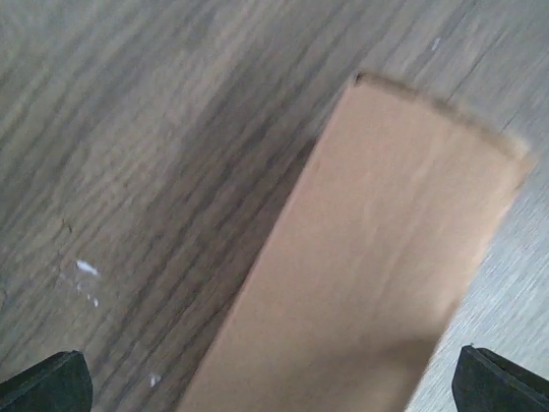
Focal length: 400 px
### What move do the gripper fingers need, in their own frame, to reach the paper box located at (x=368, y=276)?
0.024 m right, 0.018 m up and 0.016 m forward to get there.

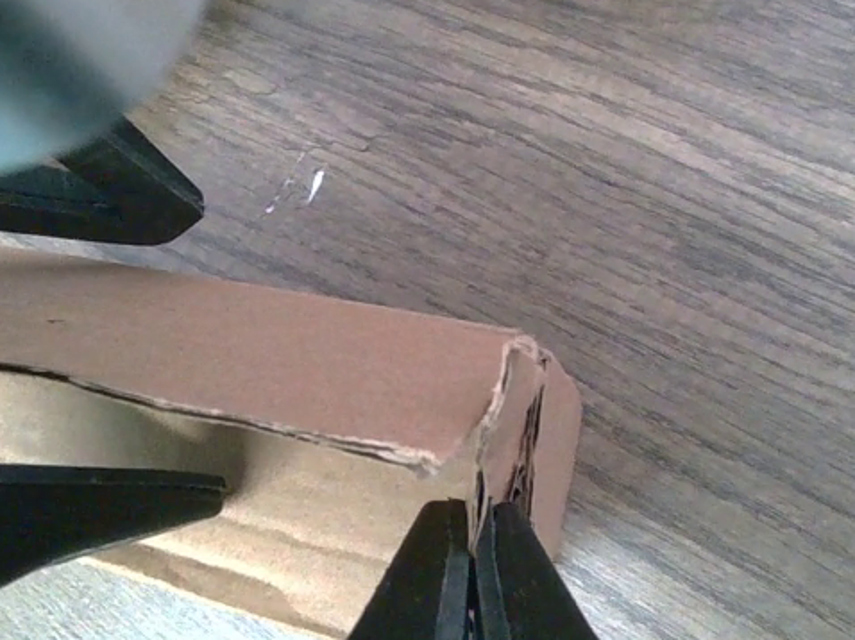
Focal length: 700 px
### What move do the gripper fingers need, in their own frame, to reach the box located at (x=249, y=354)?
0.031 m left, 0.022 m up and 0.012 m forward to get there.

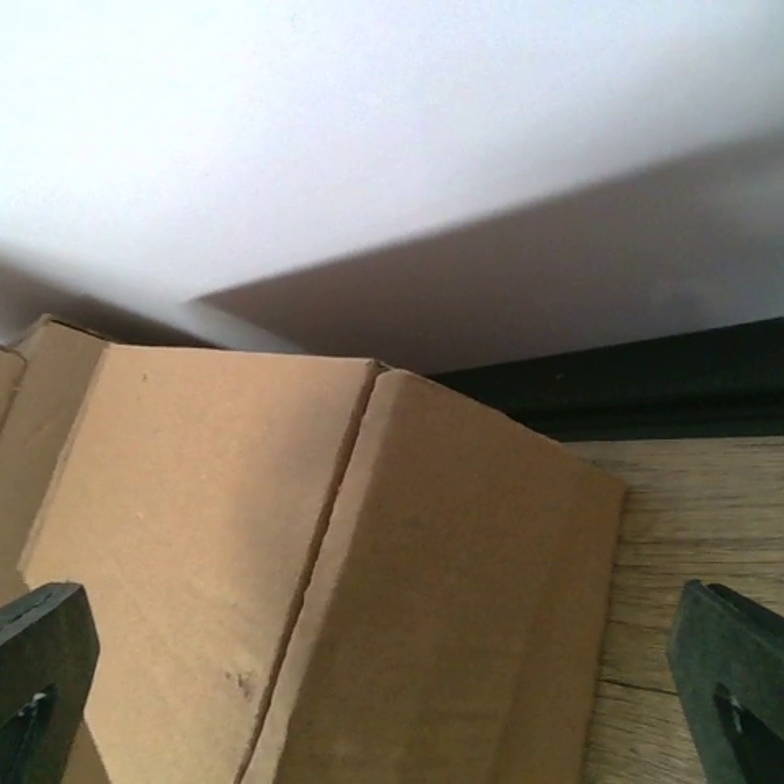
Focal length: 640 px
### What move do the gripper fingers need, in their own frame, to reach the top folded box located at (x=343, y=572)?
0.006 m left, 0.006 m up and 0.004 m forward to get there.

